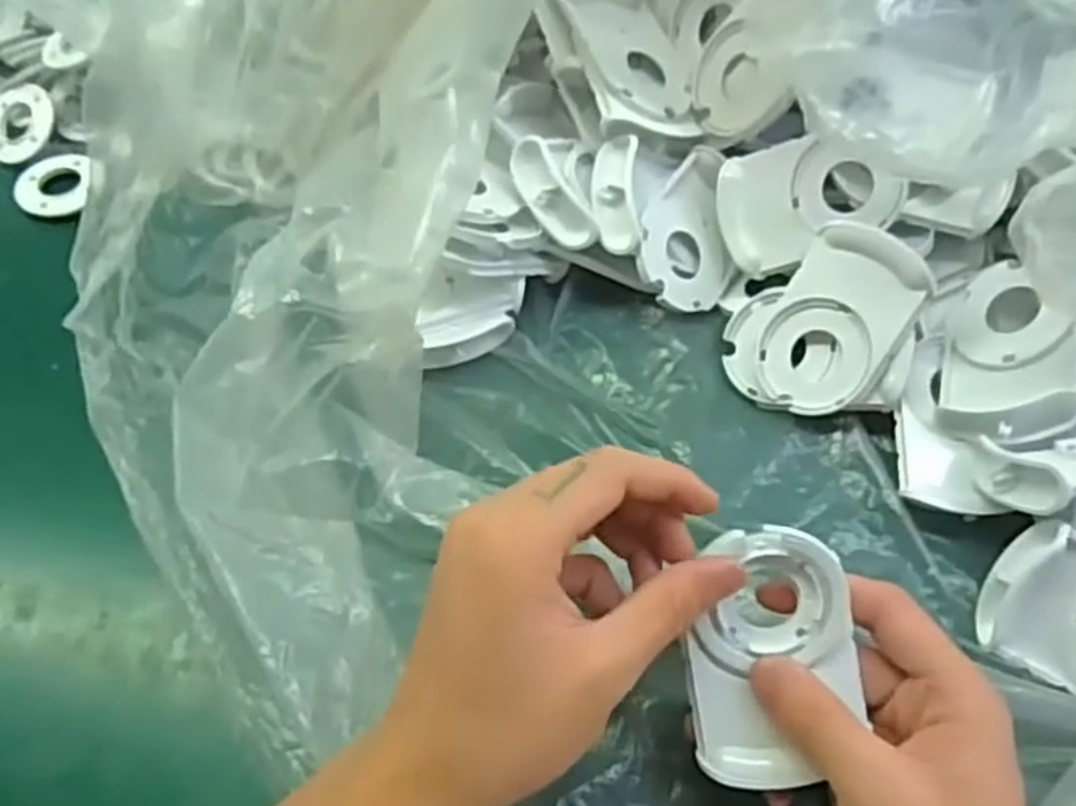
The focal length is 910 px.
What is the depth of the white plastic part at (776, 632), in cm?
30.2
